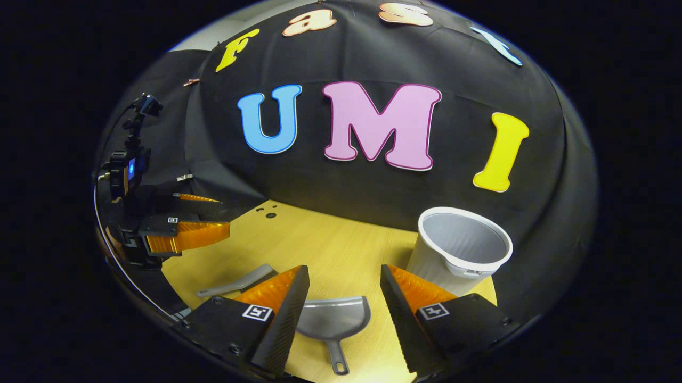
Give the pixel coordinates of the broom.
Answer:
(240, 282)

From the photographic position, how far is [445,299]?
7.4 cm

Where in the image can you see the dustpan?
(332, 322)

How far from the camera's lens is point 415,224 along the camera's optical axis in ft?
1.94

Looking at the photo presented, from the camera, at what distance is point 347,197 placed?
2.060 ft

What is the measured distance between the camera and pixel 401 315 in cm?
7.4

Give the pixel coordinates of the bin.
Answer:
(458, 250)

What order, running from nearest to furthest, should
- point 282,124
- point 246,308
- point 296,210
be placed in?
point 246,308, point 282,124, point 296,210

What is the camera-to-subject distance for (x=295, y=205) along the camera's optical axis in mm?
760

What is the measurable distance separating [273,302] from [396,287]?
84 millimetres

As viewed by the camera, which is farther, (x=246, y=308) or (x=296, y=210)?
(x=296, y=210)

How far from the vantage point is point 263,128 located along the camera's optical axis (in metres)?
0.57

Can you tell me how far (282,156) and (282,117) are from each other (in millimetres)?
174

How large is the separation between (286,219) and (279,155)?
308 mm

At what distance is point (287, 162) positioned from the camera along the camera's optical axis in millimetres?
631

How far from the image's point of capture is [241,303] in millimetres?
65

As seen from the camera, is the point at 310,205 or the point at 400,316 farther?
the point at 310,205

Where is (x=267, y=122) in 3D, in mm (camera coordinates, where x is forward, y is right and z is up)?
(548, -285, 319)

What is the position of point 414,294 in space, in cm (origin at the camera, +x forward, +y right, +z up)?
(8.8, 4.8, -7.5)
